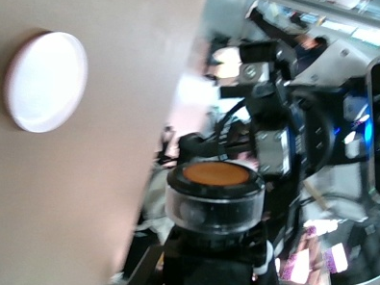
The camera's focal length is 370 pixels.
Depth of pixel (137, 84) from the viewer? around 42.0 inches
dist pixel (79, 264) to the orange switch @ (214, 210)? around 43.1 inches
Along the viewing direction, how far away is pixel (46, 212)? around 34.2 inches
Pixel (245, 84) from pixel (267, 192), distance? around 2.9 inches
